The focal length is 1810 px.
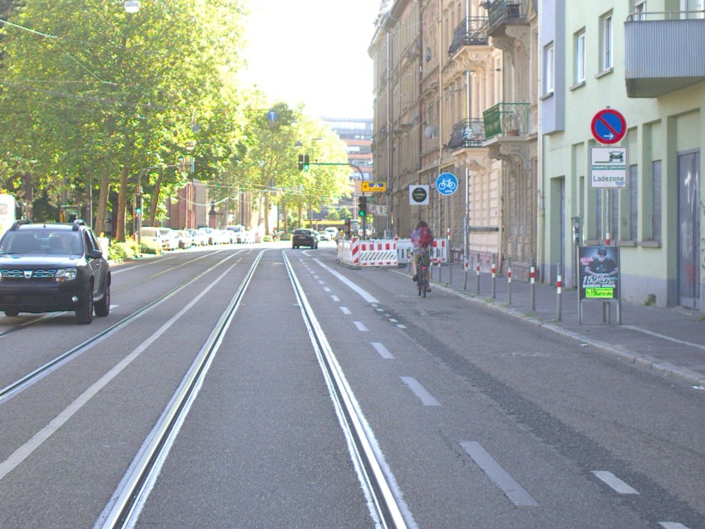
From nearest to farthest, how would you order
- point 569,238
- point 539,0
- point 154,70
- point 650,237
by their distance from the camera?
point 650,237
point 569,238
point 539,0
point 154,70

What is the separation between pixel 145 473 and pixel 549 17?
40.9 m

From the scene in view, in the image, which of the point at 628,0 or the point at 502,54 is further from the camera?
the point at 502,54

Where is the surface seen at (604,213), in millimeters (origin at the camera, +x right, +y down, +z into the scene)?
(5848, -1166, 42443)

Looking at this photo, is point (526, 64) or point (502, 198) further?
point (502, 198)

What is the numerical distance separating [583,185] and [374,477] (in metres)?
34.9

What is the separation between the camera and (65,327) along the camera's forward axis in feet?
87.1

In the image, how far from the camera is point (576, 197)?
4823 centimetres

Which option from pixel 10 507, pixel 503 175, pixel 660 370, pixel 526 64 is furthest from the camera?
pixel 503 175

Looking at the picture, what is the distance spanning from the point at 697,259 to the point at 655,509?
77.9 ft

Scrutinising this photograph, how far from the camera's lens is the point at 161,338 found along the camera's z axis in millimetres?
24153

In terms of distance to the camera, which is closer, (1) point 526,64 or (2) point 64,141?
(1) point 526,64

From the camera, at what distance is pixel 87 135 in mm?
76549

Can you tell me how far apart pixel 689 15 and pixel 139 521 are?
2638cm

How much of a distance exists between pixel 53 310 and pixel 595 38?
66.8 feet

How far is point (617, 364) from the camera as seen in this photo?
2174cm

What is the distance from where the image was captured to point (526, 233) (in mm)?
56474

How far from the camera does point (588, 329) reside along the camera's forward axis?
2813 cm

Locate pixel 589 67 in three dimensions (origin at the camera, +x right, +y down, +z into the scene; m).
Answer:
(5.82, -4.79, 44.72)

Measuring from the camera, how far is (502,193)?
2456 inches

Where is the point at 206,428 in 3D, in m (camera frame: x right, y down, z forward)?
(-1.11, 1.24, 13.80)

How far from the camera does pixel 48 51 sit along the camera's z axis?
257 ft

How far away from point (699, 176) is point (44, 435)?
74.0ft
